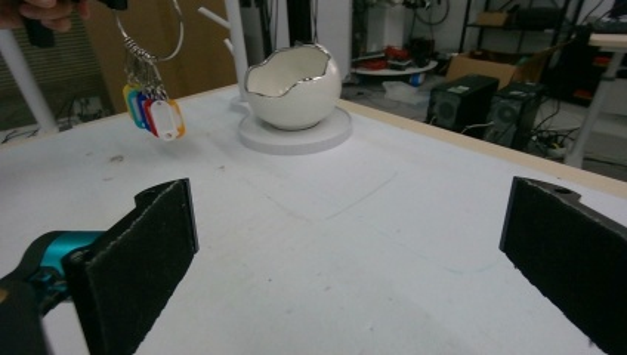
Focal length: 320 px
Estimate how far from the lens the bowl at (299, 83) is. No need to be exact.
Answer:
Roughly 0.39m.
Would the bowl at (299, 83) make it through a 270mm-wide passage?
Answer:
Yes
